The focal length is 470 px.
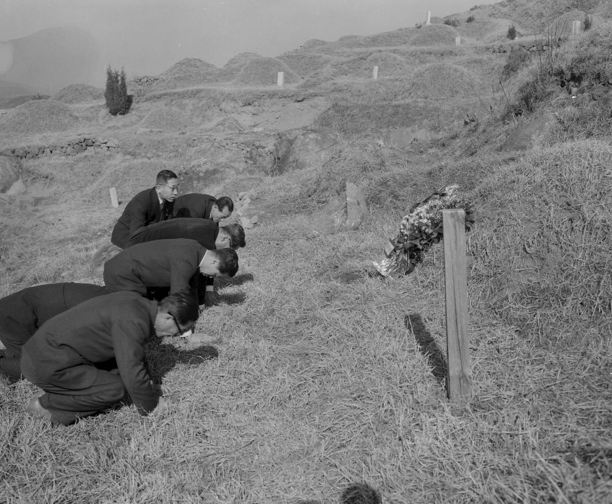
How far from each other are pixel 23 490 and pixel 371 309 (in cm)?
279

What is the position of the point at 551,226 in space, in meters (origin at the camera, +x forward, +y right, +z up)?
(4.10, 2.14, 0.23)

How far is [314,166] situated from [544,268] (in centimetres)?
759

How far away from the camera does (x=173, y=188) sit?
503 cm

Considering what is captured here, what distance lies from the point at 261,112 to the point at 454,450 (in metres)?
21.5

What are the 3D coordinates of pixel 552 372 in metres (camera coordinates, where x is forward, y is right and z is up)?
(2.97, 1.57, -0.76)

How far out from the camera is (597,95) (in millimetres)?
6933

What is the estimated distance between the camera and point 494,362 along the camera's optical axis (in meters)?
3.23

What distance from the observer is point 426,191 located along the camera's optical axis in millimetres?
6828

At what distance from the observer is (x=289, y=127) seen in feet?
63.4

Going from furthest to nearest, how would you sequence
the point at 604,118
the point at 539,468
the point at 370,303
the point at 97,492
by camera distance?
the point at 604,118 > the point at 370,303 > the point at 97,492 > the point at 539,468

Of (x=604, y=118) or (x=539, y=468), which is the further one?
(x=604, y=118)

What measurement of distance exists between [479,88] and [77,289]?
17.7 m

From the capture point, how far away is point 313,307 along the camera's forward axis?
4533 mm

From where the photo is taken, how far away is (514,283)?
3926 mm

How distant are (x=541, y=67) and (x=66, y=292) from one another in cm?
851

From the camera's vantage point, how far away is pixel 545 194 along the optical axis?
4.38 m

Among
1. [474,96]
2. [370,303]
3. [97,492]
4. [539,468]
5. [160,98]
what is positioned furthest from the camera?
[160,98]

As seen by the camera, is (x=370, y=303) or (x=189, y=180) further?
(x=189, y=180)

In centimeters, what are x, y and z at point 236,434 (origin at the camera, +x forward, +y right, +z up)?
(305, -45, -118)

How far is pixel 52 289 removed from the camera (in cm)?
373

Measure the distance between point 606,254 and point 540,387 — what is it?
1.45 m

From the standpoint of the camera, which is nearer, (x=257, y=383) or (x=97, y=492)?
(x=97, y=492)
